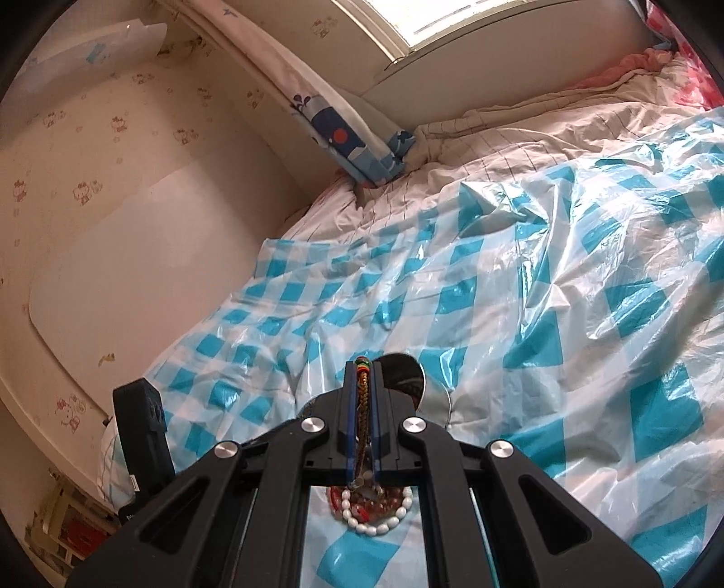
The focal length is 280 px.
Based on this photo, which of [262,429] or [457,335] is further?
[262,429]

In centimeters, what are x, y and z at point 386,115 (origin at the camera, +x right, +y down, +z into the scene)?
(9.0, -74.5, 92.1)

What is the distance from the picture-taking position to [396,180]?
919 millimetres

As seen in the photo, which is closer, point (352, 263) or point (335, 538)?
point (335, 538)

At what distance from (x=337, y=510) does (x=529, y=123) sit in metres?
0.95

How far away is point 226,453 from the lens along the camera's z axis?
0.06 metres

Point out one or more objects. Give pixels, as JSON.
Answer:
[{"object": "braided multicolour cord bracelet", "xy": [362, 388]}]

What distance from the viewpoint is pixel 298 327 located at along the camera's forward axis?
0.57 meters

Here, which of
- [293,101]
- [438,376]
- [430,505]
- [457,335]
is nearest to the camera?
[430,505]

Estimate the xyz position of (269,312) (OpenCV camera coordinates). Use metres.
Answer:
(-0.230, 0.021, 0.653)

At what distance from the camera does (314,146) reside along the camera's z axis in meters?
1.14

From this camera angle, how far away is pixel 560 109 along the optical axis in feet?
1.74

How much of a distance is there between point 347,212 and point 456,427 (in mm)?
788

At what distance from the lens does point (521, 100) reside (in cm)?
66.2

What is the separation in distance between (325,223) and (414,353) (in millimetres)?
631

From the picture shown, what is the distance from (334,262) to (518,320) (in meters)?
0.50

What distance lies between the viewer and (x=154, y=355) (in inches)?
27.63

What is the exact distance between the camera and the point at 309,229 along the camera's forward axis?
32.90 inches
